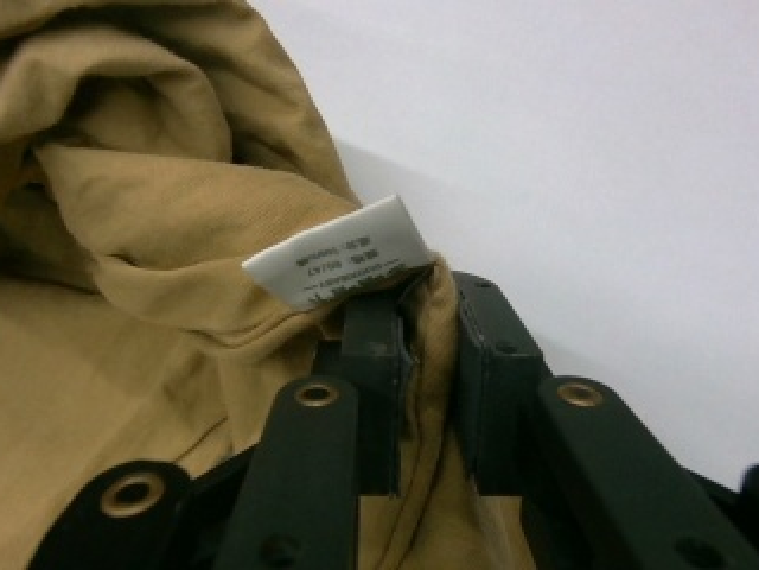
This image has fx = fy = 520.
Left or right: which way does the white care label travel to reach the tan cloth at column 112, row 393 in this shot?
left
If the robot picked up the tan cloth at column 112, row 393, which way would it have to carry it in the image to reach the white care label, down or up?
up
